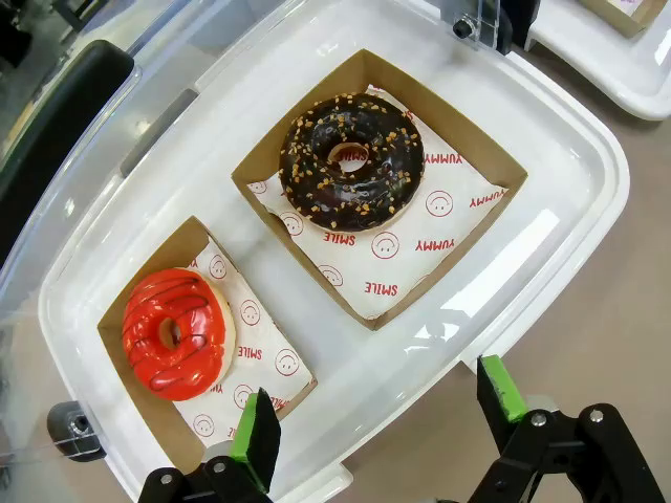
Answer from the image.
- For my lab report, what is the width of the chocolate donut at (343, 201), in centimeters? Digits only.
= 8.6
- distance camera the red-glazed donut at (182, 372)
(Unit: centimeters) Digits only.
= 23.1
